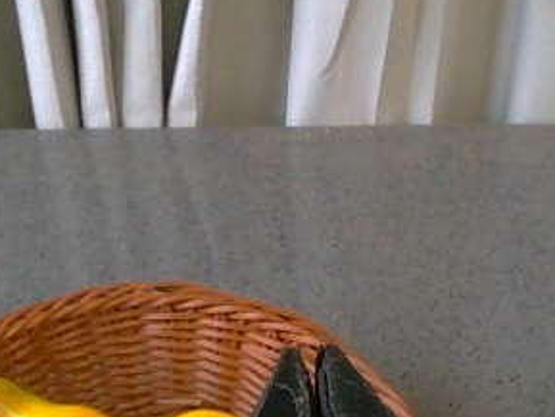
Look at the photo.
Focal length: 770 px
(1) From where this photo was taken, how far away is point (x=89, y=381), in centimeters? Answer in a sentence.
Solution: In this image, the depth of point (x=89, y=381) is roughly 36.7 cm.
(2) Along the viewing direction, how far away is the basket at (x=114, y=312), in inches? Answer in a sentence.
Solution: The camera is separated from the basket at (x=114, y=312) by 14.4 in.
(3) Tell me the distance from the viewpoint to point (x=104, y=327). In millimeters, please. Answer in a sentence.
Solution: Measured from the camera, point (x=104, y=327) is 364 mm away.
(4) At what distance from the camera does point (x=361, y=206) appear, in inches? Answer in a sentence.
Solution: The range from the camera to point (x=361, y=206) is 21.6 in.
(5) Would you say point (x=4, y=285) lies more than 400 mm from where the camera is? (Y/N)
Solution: Y.
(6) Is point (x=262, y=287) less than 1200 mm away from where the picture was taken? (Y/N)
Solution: Y.
